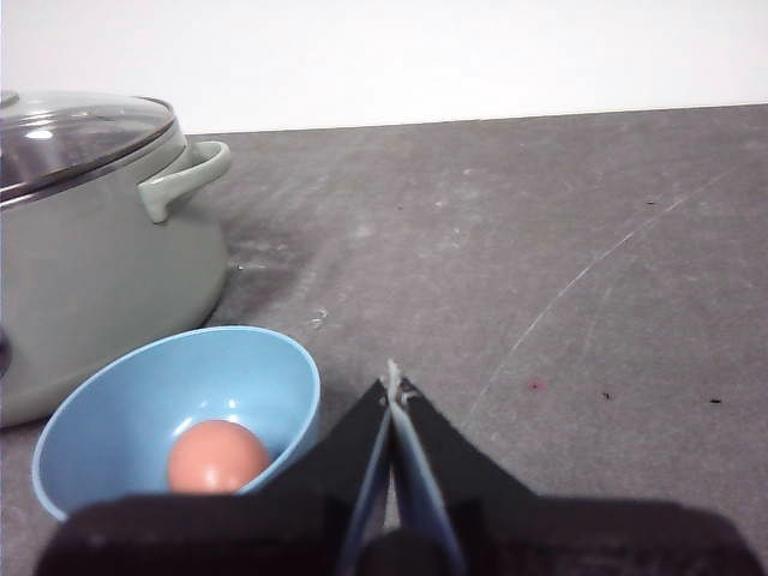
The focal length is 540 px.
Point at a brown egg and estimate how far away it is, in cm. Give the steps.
Position in the image: (217, 456)
Edges: (169, 456), (268, 456)
Span in the image = 268 − 169 = 99 px
Real span ≈ 4.6 cm
Depth = focal length × real span / span in the image = 540 × 4.6 / 99 = 25.1 cm
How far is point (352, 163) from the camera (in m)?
0.654
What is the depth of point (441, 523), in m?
0.078
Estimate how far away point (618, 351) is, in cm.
31.9
